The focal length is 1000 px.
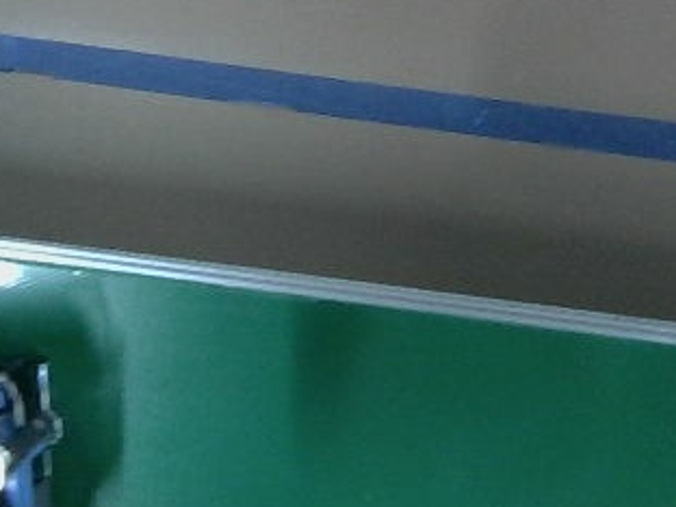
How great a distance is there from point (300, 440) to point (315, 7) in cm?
11.6

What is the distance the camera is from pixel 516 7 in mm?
256

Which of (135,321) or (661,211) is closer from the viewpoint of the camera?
(135,321)

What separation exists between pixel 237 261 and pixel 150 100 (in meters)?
0.048

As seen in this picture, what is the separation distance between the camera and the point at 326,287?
199 mm

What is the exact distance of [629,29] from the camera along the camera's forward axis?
255 mm

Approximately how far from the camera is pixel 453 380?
197mm

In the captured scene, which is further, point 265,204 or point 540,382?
point 265,204

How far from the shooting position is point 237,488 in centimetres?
20.1

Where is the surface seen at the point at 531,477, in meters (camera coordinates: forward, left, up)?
(0.198, -0.038, -0.044)

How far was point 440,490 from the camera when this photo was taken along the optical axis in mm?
199

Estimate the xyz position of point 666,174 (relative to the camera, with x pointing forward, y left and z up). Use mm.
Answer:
(259, -83, 20)

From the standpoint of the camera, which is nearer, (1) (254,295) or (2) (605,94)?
(1) (254,295)

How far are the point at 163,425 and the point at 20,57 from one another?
11.7 cm

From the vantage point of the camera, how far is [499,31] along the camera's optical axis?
10.10 inches

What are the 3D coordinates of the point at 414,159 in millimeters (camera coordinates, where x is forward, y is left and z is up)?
(260, -20, 25)

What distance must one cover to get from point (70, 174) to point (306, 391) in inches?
4.09

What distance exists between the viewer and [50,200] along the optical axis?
0.265 metres

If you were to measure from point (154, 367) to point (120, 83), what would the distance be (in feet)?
0.307

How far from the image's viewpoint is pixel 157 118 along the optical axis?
0.262 metres

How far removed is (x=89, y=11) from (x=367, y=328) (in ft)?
0.403
